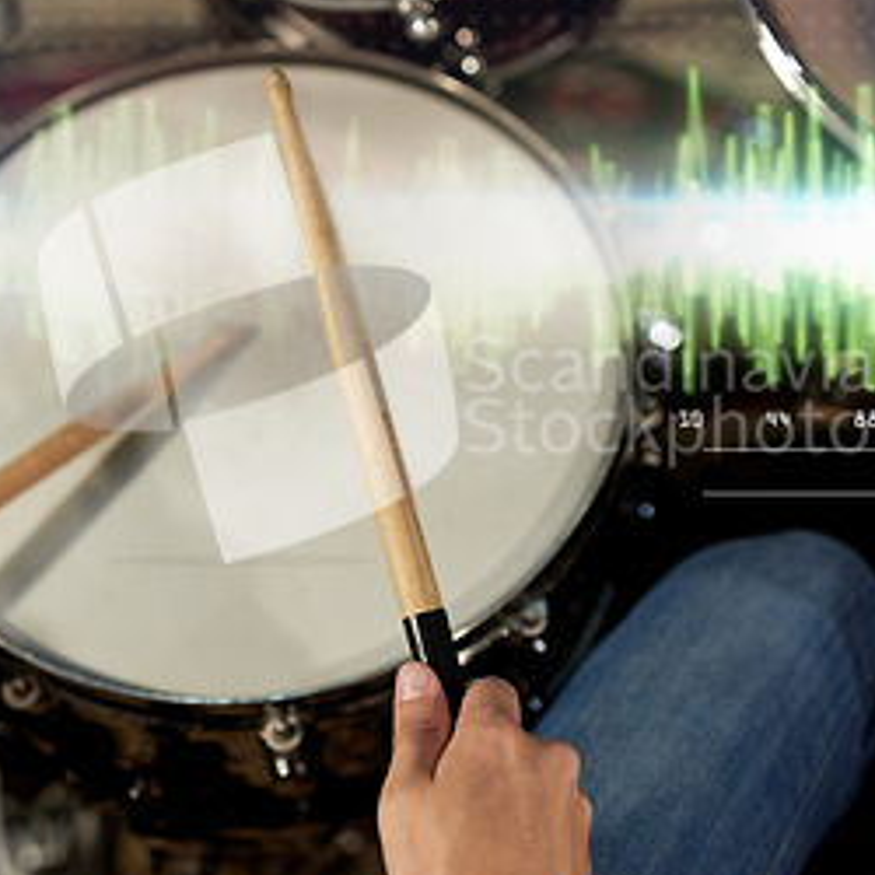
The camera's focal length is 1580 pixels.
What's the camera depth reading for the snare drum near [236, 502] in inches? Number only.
29.8
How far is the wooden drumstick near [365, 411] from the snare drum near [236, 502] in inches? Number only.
5.8
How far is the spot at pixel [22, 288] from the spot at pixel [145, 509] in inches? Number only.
5.2
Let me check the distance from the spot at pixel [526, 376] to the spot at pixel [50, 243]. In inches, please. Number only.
9.8
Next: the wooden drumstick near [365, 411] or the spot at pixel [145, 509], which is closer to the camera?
wooden drumstick near [365, 411]
